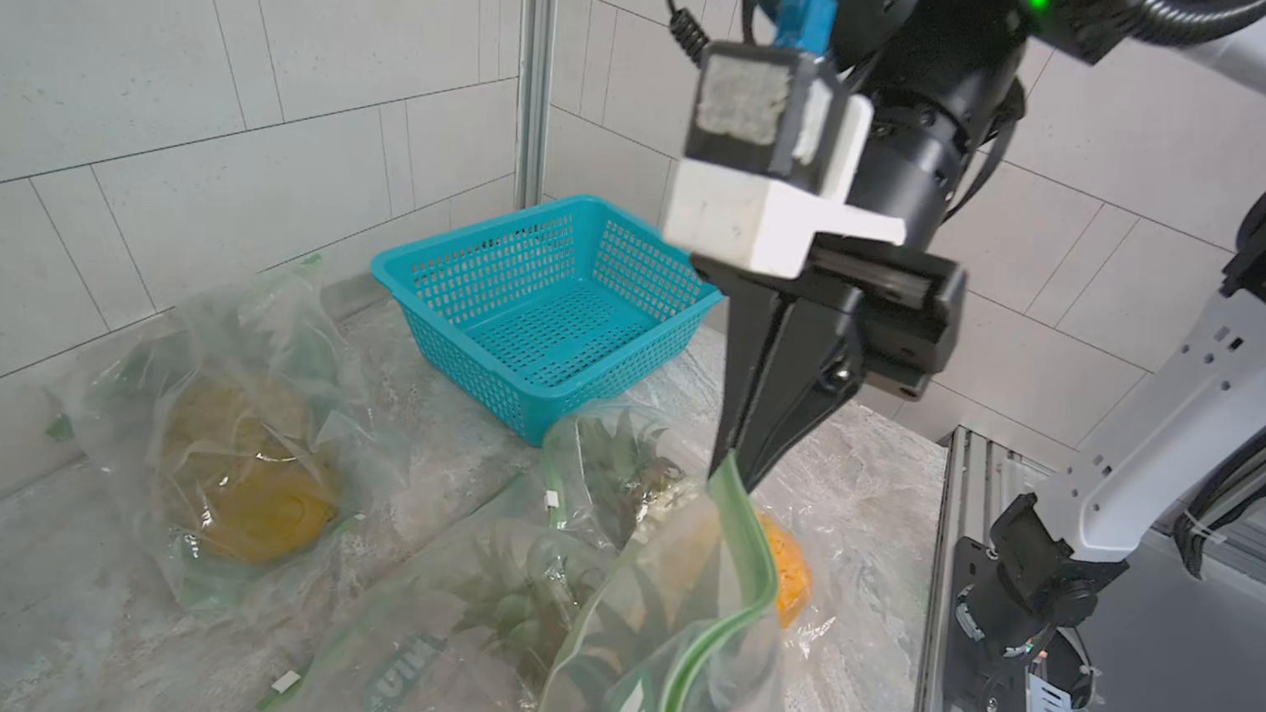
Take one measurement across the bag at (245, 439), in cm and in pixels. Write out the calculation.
True size ≈ 20.8 cm
Edge pixels: (178, 327), (322, 567)
Size in the image = sqrt((322 - 178)^2 + (567 - 327)^2) = 280 px
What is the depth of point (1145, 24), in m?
0.186
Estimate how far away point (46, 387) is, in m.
0.437
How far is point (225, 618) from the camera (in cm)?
39.8
